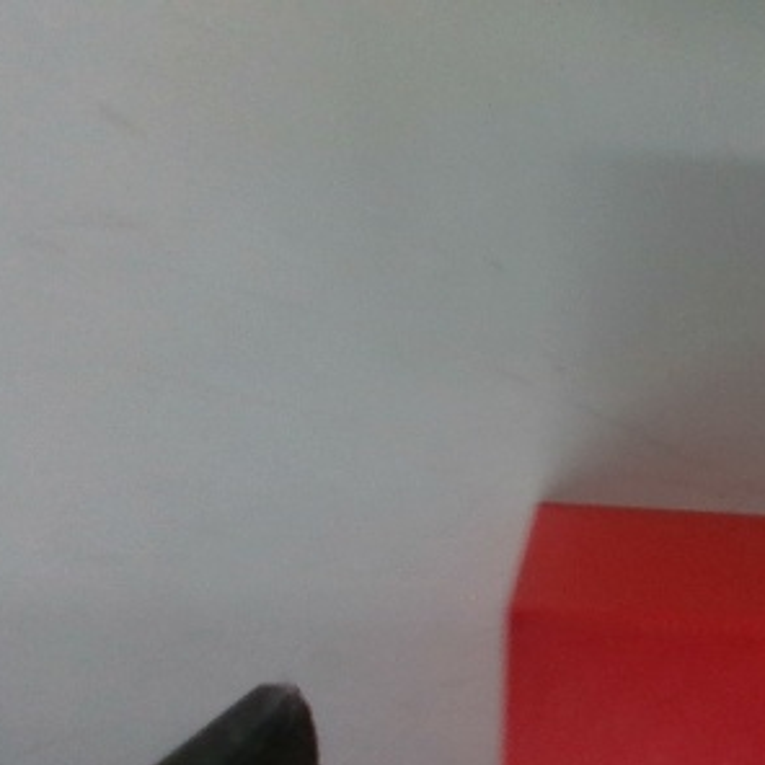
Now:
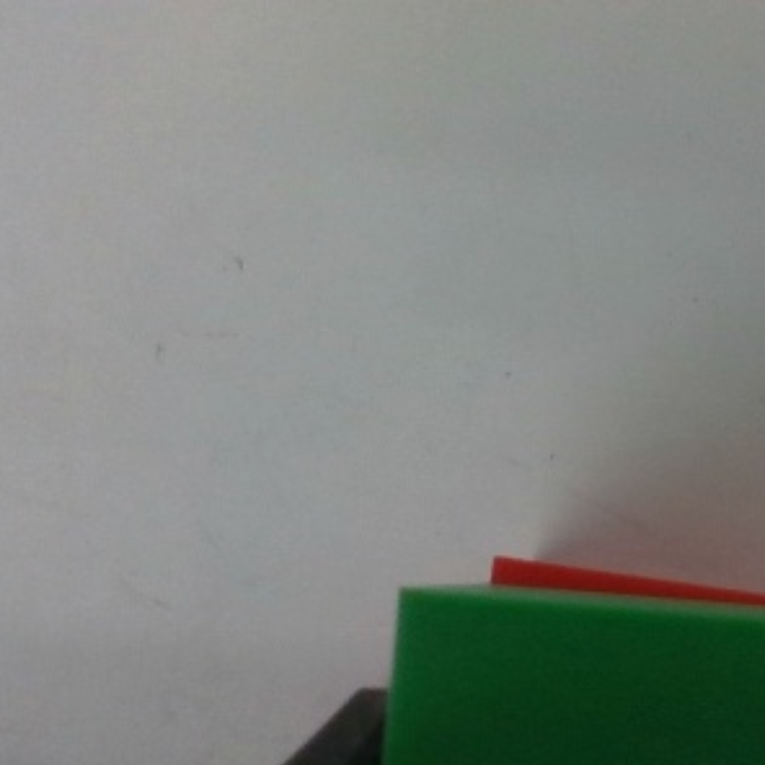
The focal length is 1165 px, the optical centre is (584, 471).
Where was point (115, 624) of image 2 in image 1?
[39, 579]
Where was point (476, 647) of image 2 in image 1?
moved
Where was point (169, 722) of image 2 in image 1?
[123, 686]
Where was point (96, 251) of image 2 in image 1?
out of view
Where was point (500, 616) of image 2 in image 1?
moved
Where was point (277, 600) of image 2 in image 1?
[231, 542]
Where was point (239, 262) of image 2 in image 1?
[119, 109]
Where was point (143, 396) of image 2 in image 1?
[24, 298]
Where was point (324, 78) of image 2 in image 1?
out of view
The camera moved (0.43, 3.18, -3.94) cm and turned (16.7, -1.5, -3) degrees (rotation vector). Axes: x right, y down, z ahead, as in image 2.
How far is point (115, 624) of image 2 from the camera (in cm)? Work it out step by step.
Match in image 1: (39, 579)
Lens distortion: small
Without the rotation = (39, 579) rotated by (-16.7, 1.5, 3) degrees = (25, 907)
Disparity in y = 907 - 624 = 283 px
Pixels from centre = 907 - 471 = 436 px
Depth = (focal length * move down - pixels from centre * move ahead) / disparity = (1165 * 3.18 - 436 * (-3.94)) / 283 = (3704.7 - (-1717.84)) / 283 = 5422.54 / 283 = 19.2 cm
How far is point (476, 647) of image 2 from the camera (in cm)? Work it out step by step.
Match in image 1: it moved, so can't triangulate
Estimated depth: about 9.3 cm
